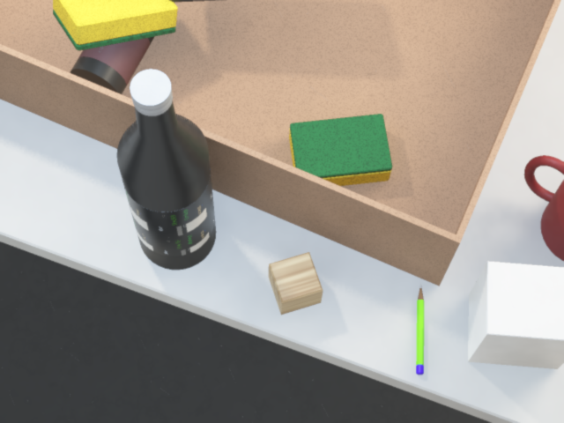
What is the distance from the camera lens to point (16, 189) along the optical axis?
1.12 metres

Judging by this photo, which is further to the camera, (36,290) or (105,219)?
(36,290)

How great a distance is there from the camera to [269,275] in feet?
3.53

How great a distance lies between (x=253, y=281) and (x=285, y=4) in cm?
31.2

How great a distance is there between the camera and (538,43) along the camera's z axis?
105.5 centimetres

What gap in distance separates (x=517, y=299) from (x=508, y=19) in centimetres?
35.6

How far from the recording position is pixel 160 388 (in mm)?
1783

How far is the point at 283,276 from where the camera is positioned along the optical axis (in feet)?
3.44

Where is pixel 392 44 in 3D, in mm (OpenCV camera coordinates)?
(117, -176, 1186)

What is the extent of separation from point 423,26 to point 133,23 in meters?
0.32

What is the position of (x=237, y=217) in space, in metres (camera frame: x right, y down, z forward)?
(-0.044, 0.006, 1.112)

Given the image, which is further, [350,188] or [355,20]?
[355,20]

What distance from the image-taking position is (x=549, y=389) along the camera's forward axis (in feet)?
3.46

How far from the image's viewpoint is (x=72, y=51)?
3.854ft

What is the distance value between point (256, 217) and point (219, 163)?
8.4 cm

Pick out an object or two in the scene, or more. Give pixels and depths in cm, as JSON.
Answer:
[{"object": "pencil", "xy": [419, 333], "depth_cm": 106.4}, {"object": "box", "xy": [517, 315], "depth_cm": 97.9}]

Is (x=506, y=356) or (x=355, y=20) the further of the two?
(x=355, y=20)

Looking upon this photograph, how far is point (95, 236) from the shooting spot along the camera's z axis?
1.10 metres
